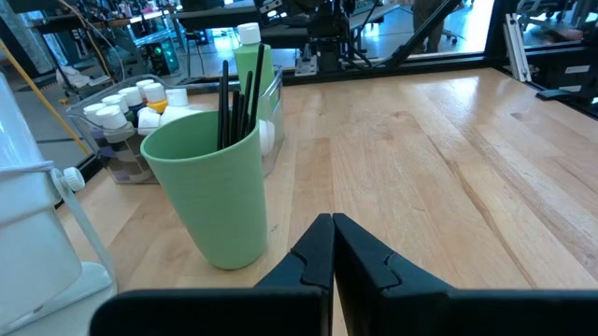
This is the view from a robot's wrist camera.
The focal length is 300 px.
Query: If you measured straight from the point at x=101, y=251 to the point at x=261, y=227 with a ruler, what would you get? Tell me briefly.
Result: Just about 5 inches.
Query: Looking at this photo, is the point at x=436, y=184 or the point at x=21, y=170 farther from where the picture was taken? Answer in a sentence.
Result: The more distant is the point at x=436, y=184.
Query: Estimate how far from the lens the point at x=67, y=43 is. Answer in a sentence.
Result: I'd say 164 inches.
